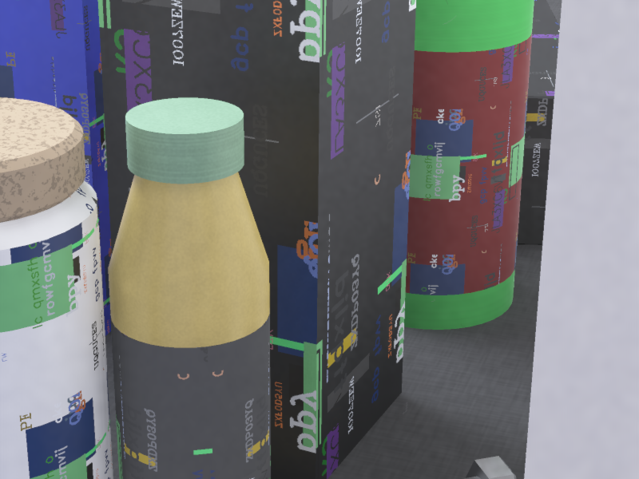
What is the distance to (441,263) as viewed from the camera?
536 mm

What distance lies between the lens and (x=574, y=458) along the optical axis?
0.32 metres

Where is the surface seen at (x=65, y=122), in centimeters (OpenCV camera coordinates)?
(-6.4, -2.9, 34.6)

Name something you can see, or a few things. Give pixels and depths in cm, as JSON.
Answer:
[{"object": "bottle", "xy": [189, 301], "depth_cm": 35.0}]

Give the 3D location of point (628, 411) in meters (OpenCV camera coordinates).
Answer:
(0.070, 0.039, 0.313)

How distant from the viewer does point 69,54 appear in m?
0.49

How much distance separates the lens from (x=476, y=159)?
20.53 inches

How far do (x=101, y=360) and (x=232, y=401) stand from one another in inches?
1.41

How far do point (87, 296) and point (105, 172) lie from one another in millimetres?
176

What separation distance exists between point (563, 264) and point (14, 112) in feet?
0.47

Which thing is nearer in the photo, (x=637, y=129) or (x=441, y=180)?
(x=637, y=129)

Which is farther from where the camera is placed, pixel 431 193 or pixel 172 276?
pixel 431 193

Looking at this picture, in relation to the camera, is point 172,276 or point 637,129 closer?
point 637,129

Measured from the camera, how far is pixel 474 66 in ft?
1.66

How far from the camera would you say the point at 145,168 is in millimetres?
346

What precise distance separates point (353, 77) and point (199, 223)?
0.275 feet

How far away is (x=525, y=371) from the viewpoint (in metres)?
0.52

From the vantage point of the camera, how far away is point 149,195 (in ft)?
1.15
